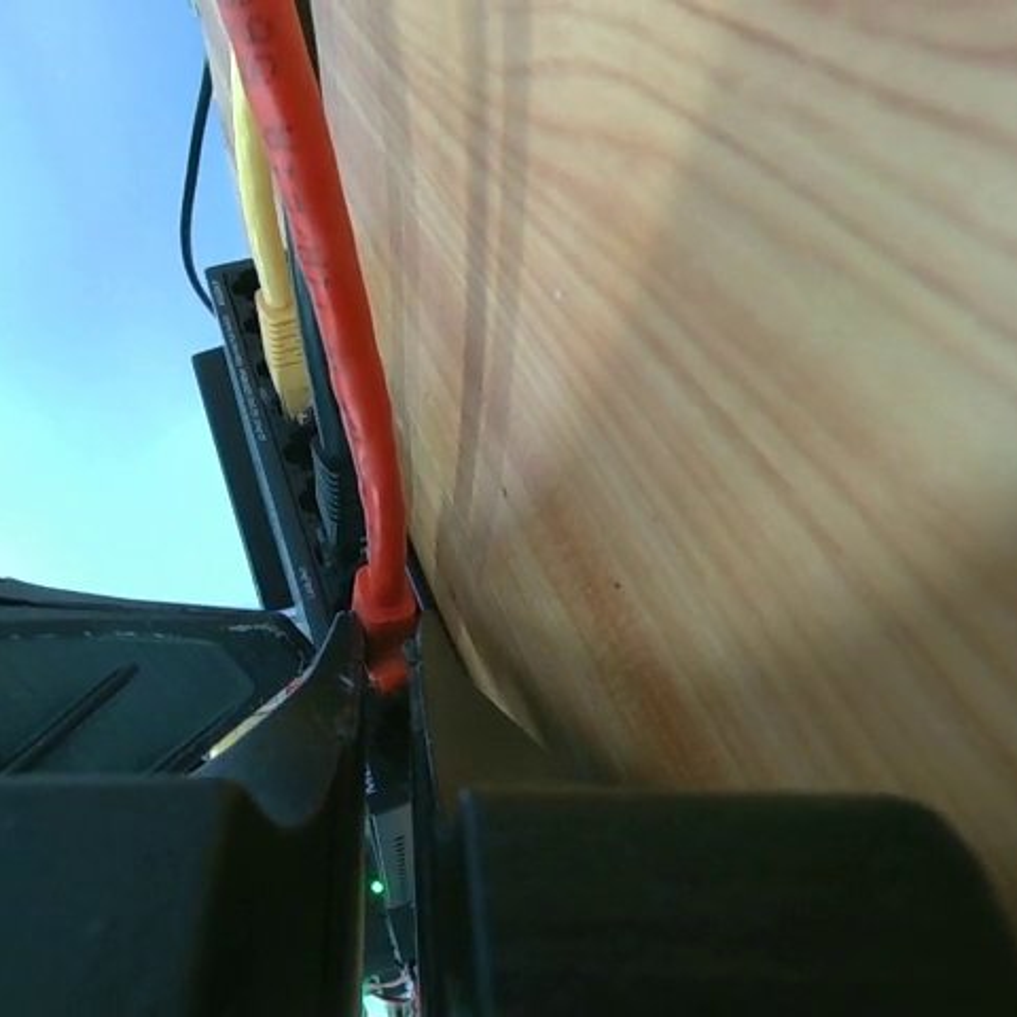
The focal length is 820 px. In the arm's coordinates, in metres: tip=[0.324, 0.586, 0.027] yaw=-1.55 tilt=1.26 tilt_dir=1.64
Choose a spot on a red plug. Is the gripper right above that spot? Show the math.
Red plug: pixel (384, 611)
Spot straight below the gripper: (458, 597)
Gap right in the picture ≈ 0.006 m, after correcting for the viewing angle (in raw pixels, the point is left of the landing spot)
Gap up in the picture ≈ 0.013 m
Picture right, in the arm's axes = (cos(yaw), sin(yaw)) = (cos(-1.55), sin(-1.55)) = (0.021, -1.000)
Picture up, in the arm's axes = (-sin(yaw), cos(yaw)) = (1.000, 0.021)
Move = gap right × picture right + gap up × picture up = 0.006 × (0.021, -1.000) + 0.013 × (1.000, 0.021) = (0.013, -0.006) m
New position = tip + move = (0.324, 0.586) + (0.013, -0.006) = (0.337, 0.580) m
Distance to move = √(0.013² + (-0.006)²) = 0.014 m
Lined up (within 0.02 m)? 0.014 < 0.02, so yes
